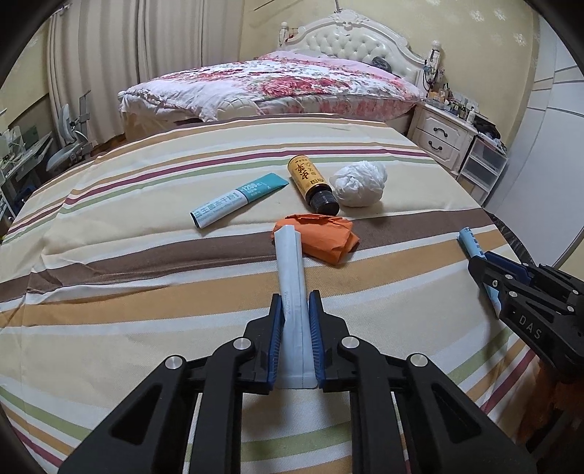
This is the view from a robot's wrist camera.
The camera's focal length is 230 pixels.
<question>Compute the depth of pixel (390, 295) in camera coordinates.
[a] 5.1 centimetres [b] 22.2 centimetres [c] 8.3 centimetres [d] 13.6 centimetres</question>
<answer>d</answer>
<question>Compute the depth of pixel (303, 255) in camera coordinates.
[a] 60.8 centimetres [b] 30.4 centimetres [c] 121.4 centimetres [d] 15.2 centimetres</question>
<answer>d</answer>
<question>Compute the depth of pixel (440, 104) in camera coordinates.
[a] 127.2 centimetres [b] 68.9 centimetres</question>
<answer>a</answer>
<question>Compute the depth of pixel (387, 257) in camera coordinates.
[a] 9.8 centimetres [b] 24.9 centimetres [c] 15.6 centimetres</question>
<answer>c</answer>
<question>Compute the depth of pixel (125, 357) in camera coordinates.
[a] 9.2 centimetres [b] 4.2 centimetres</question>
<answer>a</answer>
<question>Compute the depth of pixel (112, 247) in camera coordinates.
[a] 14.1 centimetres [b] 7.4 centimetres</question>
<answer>a</answer>
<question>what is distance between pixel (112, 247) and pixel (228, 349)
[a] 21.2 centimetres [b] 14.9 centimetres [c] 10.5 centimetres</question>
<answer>b</answer>
